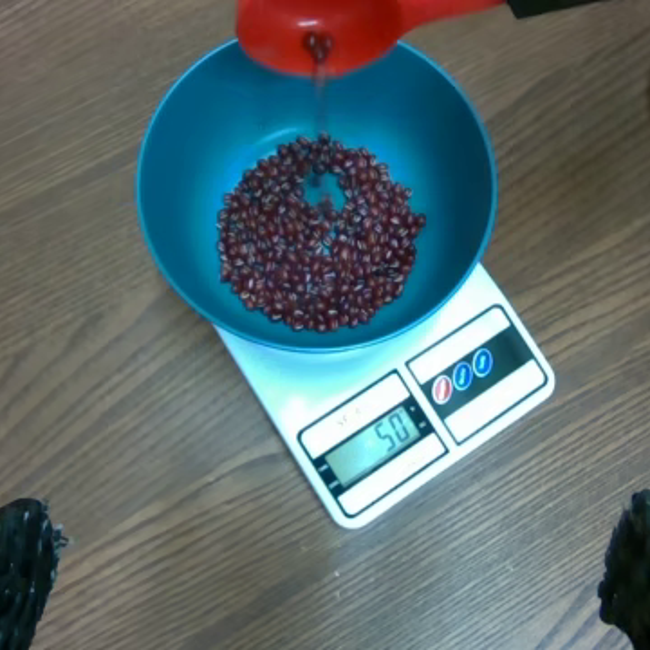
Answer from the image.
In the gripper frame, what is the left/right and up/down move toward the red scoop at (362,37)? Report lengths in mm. right 8mm / up 73mm
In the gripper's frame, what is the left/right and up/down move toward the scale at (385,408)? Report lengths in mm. right 25mm / down 114mm
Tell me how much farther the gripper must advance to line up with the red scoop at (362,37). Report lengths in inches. roughly 7.4in
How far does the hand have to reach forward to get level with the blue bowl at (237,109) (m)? roughly 0.264m
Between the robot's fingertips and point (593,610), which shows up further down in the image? point (593,610)
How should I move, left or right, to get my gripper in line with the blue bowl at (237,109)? left
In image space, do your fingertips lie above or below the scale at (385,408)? below
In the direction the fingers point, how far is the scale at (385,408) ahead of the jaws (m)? roughly 0.205m
